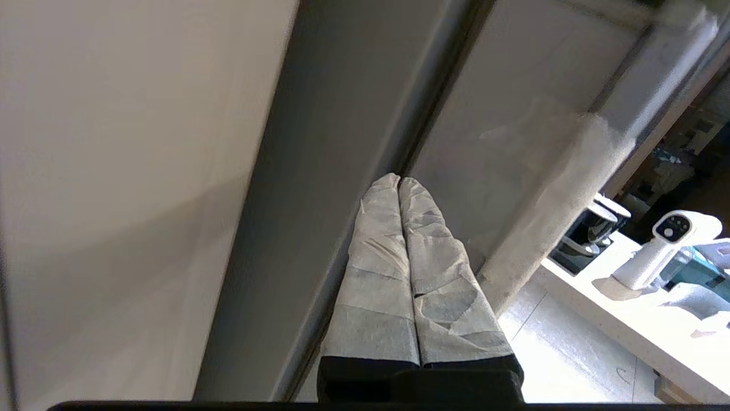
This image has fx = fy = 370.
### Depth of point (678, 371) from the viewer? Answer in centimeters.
Around 54.0 centimetres

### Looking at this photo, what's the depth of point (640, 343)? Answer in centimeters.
Around 55.6 centimetres

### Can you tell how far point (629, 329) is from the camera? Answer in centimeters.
Around 55.7 centimetres

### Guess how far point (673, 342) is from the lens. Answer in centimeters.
Around 56.5 centimetres

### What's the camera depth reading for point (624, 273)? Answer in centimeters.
Around 59.2 centimetres

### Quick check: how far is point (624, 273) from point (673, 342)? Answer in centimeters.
Around 12.0 centimetres

